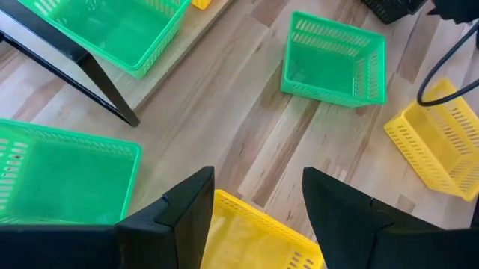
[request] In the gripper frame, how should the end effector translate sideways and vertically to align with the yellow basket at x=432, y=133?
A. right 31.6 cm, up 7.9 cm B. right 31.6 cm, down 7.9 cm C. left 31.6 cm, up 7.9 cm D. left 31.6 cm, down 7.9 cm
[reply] B. right 31.6 cm, down 7.9 cm
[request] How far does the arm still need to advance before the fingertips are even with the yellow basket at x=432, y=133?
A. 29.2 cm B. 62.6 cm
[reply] A. 29.2 cm
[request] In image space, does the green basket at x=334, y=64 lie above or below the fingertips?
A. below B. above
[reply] B. above
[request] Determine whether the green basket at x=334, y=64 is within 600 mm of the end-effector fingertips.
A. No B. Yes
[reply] B. Yes
